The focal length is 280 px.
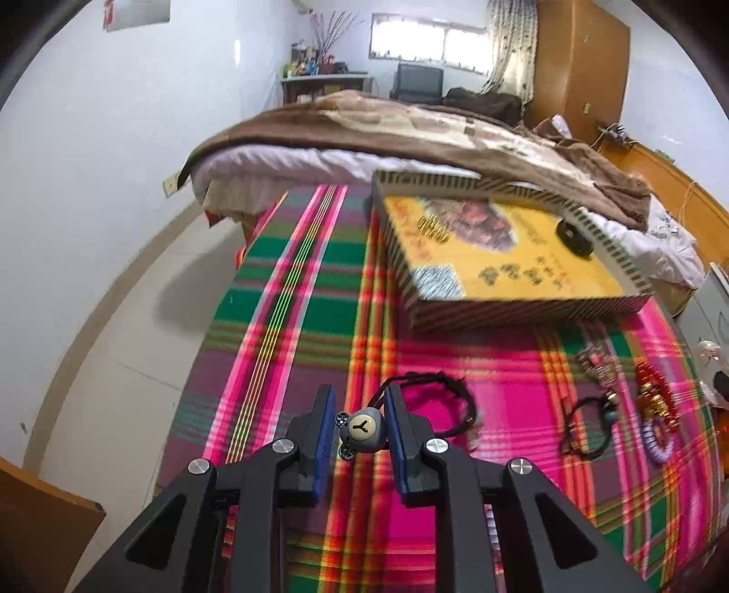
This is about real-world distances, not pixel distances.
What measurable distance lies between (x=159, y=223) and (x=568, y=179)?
1788 millimetres

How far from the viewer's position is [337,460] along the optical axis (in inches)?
5.38

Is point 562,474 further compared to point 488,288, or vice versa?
point 488,288

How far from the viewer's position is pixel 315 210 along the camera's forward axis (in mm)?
306

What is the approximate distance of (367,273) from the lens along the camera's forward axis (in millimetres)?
235

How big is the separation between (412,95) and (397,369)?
108.29 inches

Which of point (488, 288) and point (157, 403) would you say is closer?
point (488, 288)

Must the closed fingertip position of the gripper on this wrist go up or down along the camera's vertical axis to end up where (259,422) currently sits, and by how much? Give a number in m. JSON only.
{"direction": "down", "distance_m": 0.025}

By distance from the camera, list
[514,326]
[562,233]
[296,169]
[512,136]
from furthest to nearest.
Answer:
[512,136]
[296,169]
[562,233]
[514,326]

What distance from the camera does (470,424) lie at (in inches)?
5.67

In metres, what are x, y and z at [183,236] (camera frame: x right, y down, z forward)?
(-0.906, -0.421, 1.173)

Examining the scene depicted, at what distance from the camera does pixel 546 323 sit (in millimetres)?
206

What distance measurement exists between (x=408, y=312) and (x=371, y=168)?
0.487 metres

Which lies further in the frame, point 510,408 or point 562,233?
point 562,233

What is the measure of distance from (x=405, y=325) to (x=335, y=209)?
0.183 meters

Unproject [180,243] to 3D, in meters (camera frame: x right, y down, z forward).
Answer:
(-0.890, -0.373, 1.134)

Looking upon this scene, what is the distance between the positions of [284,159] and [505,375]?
2.015 feet

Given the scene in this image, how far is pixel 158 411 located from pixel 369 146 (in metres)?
0.918

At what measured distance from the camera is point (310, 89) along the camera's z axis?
1.859 metres

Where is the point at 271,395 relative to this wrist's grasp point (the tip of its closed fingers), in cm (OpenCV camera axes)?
(-5.4, 1.2, 2.9)

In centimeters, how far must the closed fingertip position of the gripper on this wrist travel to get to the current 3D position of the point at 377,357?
5.3

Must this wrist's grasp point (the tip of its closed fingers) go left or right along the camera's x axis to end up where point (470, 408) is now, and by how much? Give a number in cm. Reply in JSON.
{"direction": "right", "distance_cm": 6.3}

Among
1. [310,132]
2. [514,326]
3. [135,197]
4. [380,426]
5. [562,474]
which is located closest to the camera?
[380,426]

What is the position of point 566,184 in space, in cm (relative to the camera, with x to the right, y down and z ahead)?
(71.9, -47.2, 70.1)

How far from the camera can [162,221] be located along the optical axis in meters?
1.061

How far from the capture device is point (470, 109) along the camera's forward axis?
1686 millimetres

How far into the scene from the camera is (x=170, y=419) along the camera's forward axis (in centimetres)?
61.4
